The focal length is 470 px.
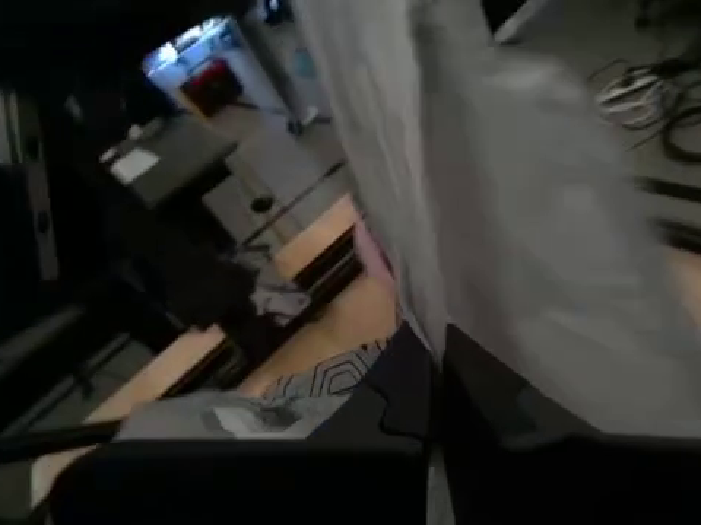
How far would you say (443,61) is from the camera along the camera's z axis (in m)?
0.133

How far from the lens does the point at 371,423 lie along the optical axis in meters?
0.062

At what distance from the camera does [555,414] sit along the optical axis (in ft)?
0.204

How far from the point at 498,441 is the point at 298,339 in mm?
567

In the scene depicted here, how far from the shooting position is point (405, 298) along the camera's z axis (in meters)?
0.104

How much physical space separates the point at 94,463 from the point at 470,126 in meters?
0.126

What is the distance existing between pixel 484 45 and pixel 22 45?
0.418 ft

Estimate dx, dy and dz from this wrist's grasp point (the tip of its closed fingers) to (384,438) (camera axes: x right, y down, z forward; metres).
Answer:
(-0.013, 0.002, -0.050)

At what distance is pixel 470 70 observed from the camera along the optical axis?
0.450 feet

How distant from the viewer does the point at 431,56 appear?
0.132 meters

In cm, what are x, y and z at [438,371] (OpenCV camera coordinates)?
(1.7, 2.0, 8.8)

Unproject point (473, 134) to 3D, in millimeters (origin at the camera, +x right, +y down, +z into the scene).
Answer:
(36, -37, 136)

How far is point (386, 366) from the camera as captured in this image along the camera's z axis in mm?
80

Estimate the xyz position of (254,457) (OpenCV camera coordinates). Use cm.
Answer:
(-0.7, 1.5, 3.6)

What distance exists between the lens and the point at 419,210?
0.344 ft

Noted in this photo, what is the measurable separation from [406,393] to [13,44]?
0.137 metres

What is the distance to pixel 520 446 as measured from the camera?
0.054 metres
